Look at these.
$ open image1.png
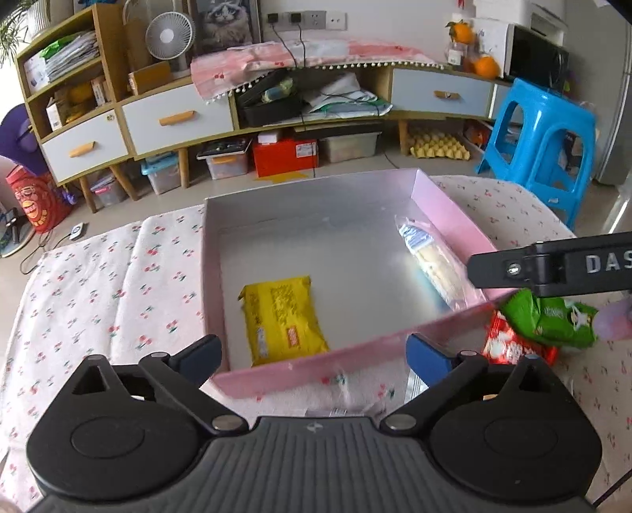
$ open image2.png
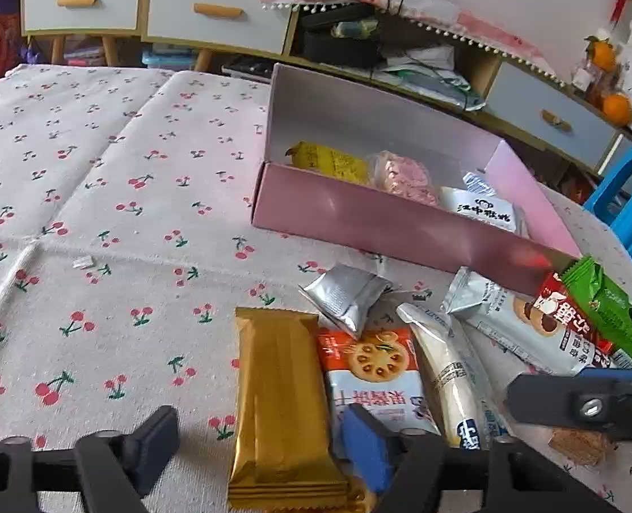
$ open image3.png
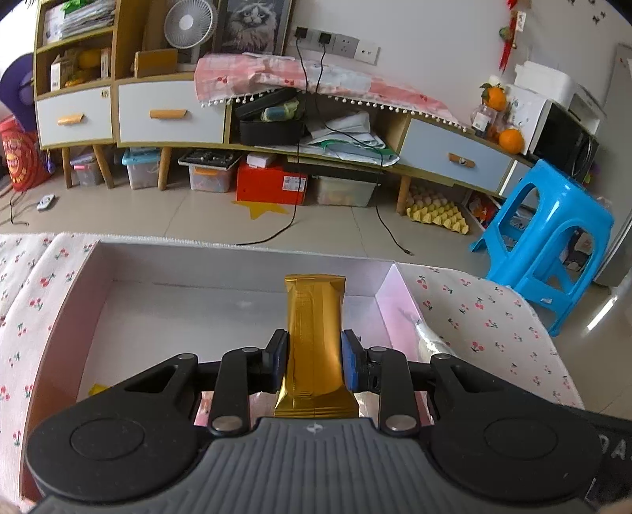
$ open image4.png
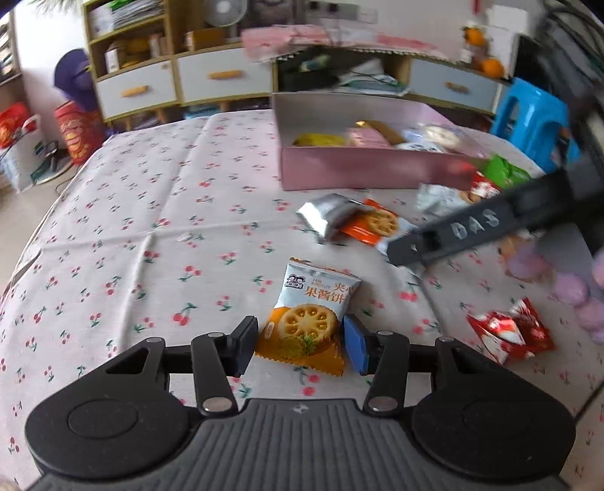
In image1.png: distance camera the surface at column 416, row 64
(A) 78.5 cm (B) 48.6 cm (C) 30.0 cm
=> A
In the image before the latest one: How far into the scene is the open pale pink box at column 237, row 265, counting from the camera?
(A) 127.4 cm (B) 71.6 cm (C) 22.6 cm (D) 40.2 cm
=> C
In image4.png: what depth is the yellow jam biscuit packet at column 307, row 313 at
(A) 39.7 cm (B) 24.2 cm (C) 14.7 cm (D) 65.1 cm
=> C
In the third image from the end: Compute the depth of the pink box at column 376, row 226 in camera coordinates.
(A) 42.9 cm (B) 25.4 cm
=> B
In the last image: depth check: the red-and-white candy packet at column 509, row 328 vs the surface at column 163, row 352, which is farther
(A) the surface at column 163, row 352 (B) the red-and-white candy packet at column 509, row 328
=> B
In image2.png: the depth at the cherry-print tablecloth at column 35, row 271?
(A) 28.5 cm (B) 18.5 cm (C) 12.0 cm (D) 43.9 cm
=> B
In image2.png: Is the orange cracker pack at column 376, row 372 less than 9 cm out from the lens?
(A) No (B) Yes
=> A
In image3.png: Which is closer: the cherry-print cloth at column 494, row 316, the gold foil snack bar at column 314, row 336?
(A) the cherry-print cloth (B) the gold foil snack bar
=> B
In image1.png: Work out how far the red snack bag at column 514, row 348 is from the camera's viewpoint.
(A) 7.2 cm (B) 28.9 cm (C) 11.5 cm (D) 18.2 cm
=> D
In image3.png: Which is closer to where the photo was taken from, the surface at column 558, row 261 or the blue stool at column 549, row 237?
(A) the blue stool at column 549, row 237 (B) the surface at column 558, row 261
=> A
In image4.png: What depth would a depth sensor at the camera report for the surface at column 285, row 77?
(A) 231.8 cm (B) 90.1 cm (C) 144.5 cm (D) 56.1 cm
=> B
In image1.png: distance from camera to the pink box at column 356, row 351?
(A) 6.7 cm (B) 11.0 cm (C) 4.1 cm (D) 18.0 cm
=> D
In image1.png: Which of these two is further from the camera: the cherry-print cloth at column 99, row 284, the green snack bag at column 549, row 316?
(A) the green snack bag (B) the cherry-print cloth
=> B
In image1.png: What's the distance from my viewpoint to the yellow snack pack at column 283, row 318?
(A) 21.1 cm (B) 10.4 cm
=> A
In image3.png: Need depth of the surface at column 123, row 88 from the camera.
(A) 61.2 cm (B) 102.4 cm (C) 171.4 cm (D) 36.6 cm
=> A
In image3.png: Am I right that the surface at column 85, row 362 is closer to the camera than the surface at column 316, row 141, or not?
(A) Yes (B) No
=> A
